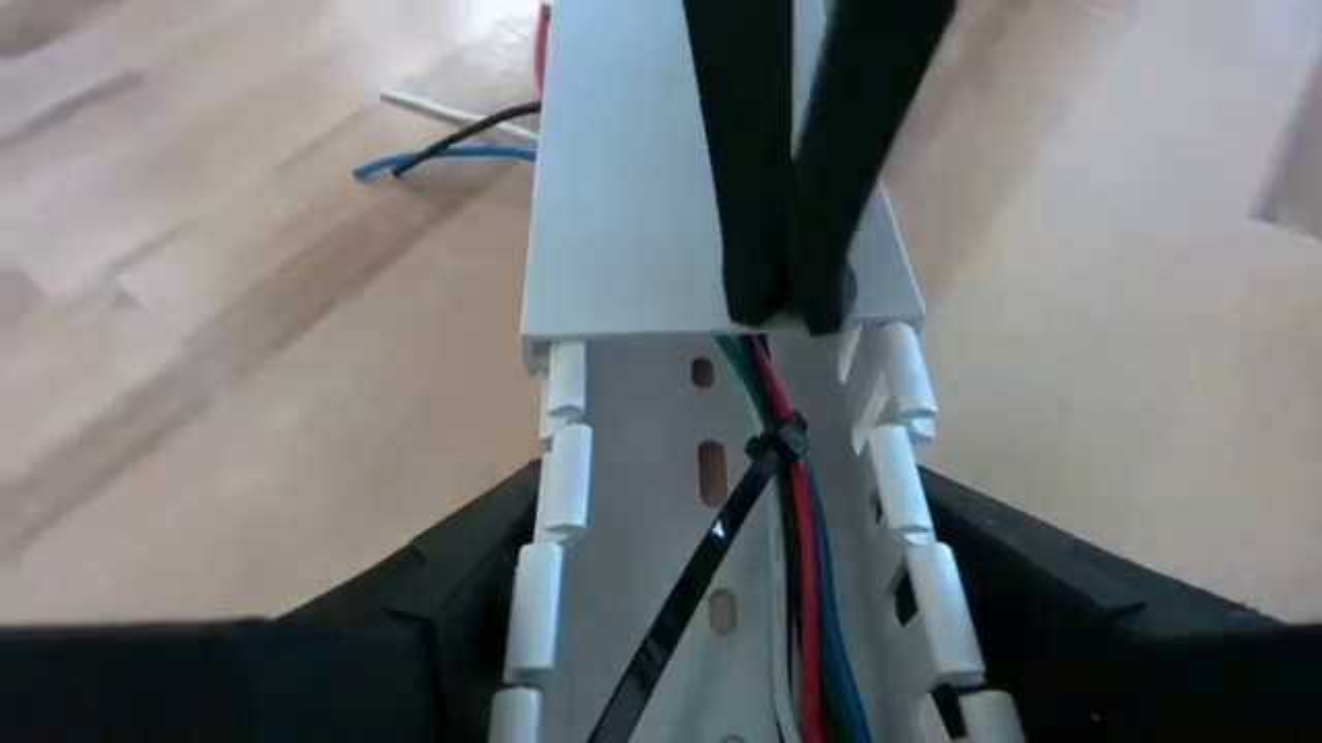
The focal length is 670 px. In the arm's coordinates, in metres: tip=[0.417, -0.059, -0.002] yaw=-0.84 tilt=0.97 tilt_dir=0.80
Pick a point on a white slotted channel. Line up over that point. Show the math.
White slotted channel: at (637, 479)
Going straight down, the gripper lands at: (729, 507)
Error right in the picture ≈ -0.016 m
Error up in the picture ≈ 0.006 m
Picture right, in the arm's axes = (cos(yaw), sin(yaw)) = (cos(-0.84), sin(-0.84)) = (0.667, -0.745)
Picture up, in the arm's axes = (-sin(yaw), cos(yaw)) = (0.745, 0.667)
Move = error right × picture right + error up × picture up = -0.016 × (0.667, -0.745) + 0.006 × (0.745, 0.667) = (-0.006, 0.016) m
New position = tip + move = (0.417, -0.059) + (-0.006, 0.016) = (0.411, -0.043) m
Length of the move = √((-0.006)² + 0.016²) = 0.017 m
Lined up to begin with (within 0.02 m)? 0.017 < 0.02, so yes
